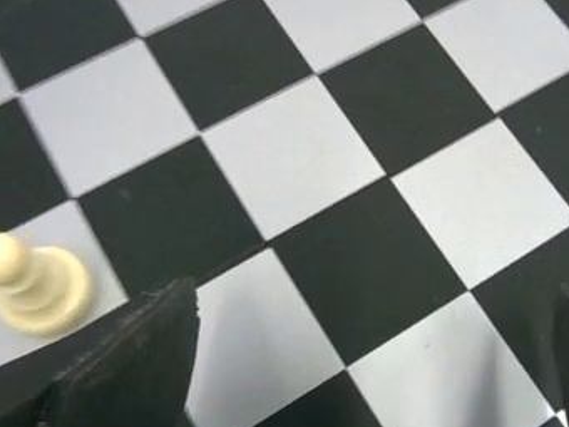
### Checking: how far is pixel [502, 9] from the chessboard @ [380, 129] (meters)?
I'd say 0.055 meters.

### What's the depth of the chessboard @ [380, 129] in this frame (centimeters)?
I'd say 19.1 centimeters.

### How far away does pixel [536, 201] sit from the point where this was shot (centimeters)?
That's 18.0 centimeters.

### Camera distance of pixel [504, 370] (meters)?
Looks like 0.165 meters.

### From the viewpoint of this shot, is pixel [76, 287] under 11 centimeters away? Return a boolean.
False

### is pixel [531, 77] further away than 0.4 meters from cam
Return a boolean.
False

